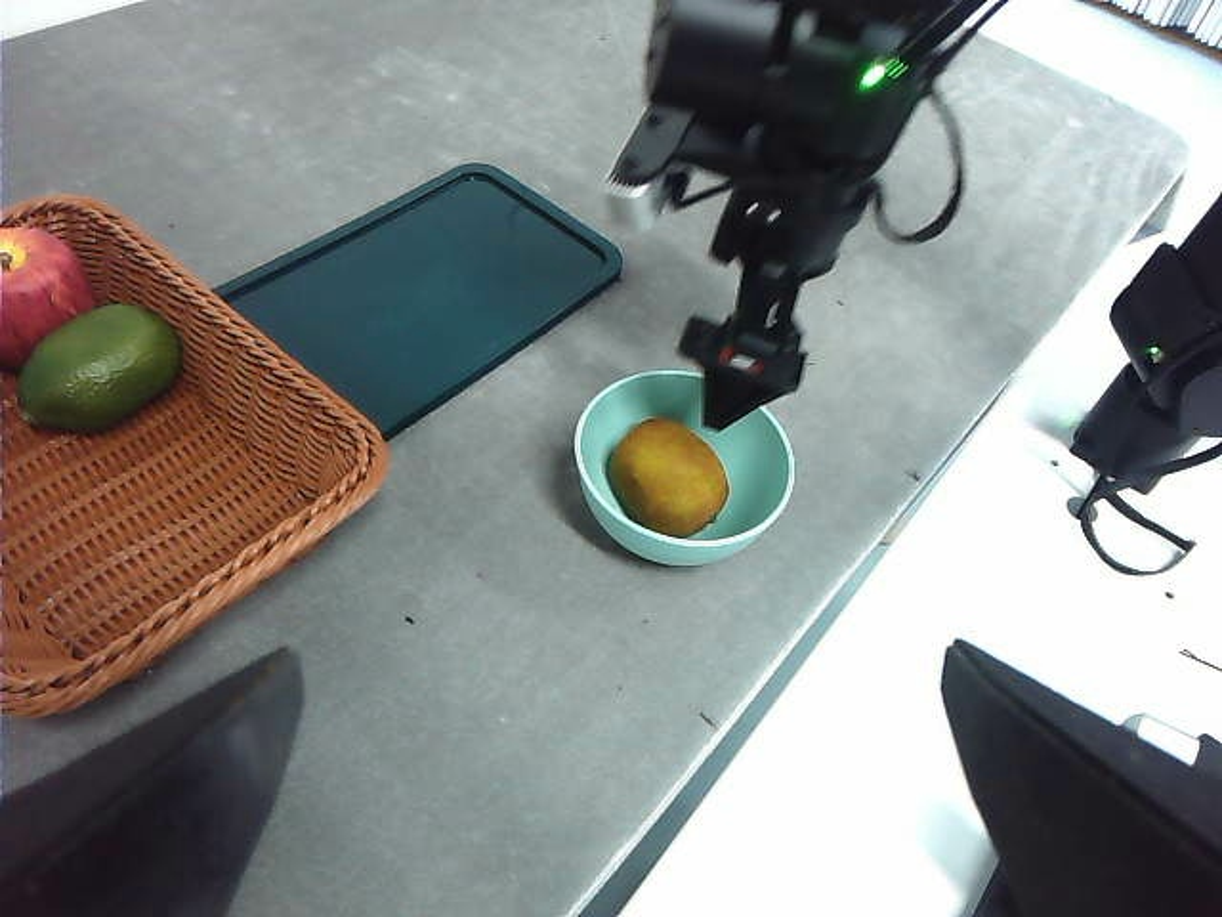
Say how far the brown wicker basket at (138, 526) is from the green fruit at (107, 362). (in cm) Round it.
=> Around 9 centimetres
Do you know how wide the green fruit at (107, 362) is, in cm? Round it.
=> Around 6 centimetres
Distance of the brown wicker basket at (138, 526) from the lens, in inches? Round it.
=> Around 17 inches
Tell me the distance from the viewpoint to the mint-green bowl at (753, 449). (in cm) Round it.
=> Around 50 centimetres
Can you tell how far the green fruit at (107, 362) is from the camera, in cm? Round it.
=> Around 45 centimetres
